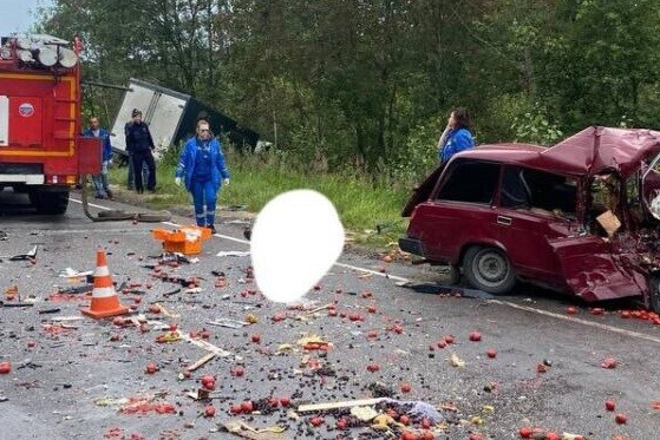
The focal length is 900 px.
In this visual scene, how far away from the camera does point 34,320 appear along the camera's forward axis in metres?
8.84

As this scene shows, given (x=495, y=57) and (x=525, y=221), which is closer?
(x=525, y=221)

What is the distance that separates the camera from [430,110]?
21309mm

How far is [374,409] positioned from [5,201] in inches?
620

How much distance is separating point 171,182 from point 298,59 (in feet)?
14.7

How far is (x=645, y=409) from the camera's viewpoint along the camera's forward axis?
20.3 ft

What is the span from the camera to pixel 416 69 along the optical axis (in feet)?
70.8

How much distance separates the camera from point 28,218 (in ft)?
55.0

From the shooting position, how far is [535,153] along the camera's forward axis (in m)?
9.73

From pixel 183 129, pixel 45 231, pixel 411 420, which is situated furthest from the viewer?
pixel 183 129

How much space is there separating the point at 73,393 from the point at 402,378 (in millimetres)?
2443

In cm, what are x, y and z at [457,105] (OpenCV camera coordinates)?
(294, -264, 2085)

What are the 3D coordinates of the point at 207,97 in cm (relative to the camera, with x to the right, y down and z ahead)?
(-413, -413, 3044)

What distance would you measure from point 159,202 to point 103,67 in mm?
14140

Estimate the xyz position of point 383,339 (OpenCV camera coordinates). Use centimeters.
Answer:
(48, 107, 812)

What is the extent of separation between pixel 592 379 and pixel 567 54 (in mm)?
10120

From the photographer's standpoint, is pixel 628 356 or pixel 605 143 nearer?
pixel 628 356

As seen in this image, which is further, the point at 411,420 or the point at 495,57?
the point at 495,57

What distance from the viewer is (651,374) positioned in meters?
7.06

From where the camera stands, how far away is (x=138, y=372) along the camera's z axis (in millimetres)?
7107

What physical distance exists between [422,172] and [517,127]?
2.77 m

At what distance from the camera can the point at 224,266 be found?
466 inches

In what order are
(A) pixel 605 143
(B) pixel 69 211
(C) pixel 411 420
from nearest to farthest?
(C) pixel 411 420 < (A) pixel 605 143 < (B) pixel 69 211
